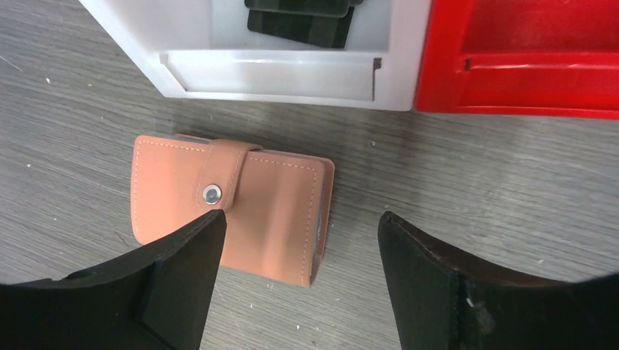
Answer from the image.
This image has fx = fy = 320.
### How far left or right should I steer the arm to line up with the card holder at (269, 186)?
left by 1.4 centimeters

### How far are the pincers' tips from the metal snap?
about 4.5 centimeters

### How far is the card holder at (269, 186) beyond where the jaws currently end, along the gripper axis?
about 1.3 centimeters

